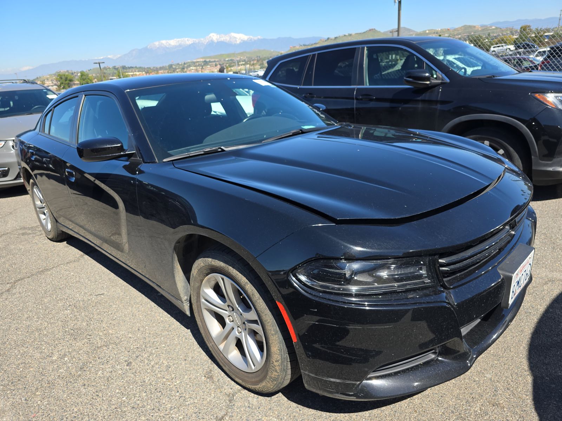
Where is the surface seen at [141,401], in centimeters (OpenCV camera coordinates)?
(-72, 98, 221)

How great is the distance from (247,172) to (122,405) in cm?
135

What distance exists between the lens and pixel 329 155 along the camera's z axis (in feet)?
8.02

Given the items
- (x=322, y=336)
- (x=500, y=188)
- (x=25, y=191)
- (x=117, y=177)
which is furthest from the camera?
(x=25, y=191)

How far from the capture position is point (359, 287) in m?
1.65

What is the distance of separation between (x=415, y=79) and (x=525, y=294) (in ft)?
9.29

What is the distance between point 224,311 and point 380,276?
2.92 ft

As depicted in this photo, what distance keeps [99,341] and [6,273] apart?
178 centimetres

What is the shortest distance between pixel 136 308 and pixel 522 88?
416cm

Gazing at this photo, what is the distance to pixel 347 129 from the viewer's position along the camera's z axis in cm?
314

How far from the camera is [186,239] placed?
7.61 feet

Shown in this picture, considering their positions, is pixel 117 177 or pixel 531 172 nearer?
pixel 117 177

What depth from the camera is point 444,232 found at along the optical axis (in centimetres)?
175

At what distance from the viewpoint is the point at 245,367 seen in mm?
2166

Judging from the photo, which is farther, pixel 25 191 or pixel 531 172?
pixel 25 191

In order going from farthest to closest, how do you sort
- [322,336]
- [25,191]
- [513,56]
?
[513,56] → [25,191] → [322,336]

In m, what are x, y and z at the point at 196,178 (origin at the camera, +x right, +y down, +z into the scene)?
(-0.44, -0.17, 2.26)

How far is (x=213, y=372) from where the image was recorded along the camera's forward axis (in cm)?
238

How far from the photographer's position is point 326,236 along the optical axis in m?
1.70

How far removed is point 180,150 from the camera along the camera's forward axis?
2654 millimetres

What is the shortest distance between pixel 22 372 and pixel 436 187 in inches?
99.9

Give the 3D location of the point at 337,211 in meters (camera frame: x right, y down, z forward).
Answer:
(0.24, 0.00, 1.81)

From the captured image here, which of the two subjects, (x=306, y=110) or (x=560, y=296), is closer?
(x=560, y=296)
